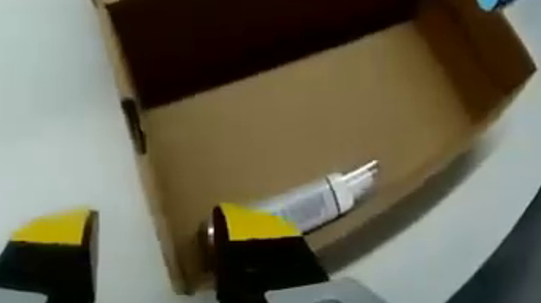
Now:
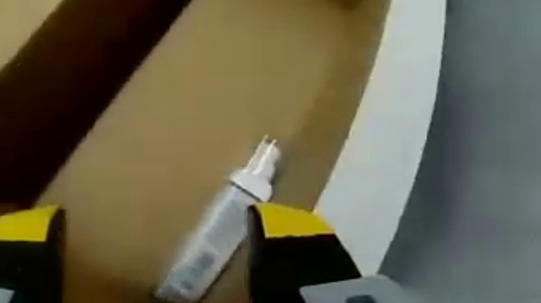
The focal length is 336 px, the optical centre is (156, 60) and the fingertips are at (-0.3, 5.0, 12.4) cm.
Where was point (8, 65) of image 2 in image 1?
out of view
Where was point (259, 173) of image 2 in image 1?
[351, 187]
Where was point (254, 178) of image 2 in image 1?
[345, 188]
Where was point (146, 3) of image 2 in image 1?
[325, 14]
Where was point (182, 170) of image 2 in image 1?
[291, 153]
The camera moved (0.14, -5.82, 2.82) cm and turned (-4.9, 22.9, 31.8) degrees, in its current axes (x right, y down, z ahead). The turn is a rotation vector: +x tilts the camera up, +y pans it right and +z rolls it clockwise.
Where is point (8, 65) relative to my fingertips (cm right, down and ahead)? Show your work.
Same point in image 1: out of view, so can't triangulate
Estimated depth ≈ 15.7 cm
Right of the camera ≈ -7.4 cm
Down from the camera ≈ 0.3 cm
Offset = (right, down, depth) − fingertips = (-7.4, 0.3, 15.7) − (-0.3, 5.0, 12.4) = (-7.1, -4.7, 3.3) cm
Between the fingers? no
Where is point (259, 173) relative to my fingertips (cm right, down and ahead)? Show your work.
Same point in image 1: (351, 187)
Lens distortion: too large to triangulate
Estimated depth ≈ 18.6 cm
Right of the camera ≈ 6.1 cm
Down from the camera ≈ 6.7 cm
Offset = (right, down, depth) − fingertips = (6.1, 6.7, 18.6) − (-0.3, 5.0, 12.4) = (6.4, 1.7, 6.2) cm
Between the fingers? no
